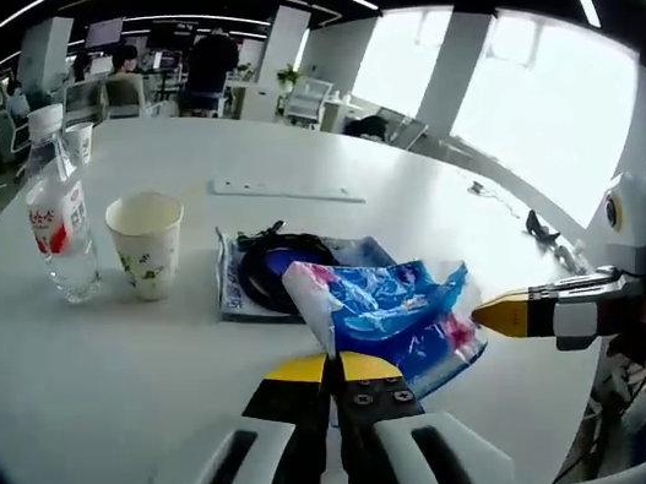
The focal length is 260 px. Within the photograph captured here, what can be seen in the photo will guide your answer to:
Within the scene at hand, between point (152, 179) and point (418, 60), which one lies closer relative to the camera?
point (152, 179)

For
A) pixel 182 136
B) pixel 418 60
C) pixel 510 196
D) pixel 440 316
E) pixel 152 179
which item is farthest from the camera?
pixel 418 60

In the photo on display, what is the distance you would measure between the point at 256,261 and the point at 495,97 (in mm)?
2807

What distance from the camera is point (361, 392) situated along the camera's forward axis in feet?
0.25

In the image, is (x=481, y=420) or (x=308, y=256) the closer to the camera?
(x=481, y=420)

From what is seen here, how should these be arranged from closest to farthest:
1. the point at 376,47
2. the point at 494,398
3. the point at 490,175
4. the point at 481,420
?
the point at 481,420 → the point at 494,398 → the point at 490,175 → the point at 376,47

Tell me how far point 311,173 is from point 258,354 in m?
0.43

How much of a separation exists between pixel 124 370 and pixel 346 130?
9.327 ft

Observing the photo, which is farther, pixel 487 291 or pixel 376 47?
pixel 376 47

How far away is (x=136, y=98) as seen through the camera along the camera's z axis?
1.49 m

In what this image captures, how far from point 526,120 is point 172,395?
274.1cm

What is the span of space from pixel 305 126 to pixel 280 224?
10.129ft

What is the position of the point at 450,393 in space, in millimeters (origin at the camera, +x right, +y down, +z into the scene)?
(125, 149, 202)

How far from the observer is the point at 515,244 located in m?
0.62

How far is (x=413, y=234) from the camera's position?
45.2 cm

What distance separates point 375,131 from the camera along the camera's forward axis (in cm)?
240.9

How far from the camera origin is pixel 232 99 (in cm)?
267.8

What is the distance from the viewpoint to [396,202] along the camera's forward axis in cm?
55.7

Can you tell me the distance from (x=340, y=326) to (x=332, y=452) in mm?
112

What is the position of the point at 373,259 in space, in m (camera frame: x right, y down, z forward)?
(0.064, 0.022, 0.327)

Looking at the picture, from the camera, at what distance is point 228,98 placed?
264.8 centimetres

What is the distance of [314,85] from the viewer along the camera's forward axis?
2750mm

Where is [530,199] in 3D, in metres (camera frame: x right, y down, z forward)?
(1.758, -0.368, 1.671)
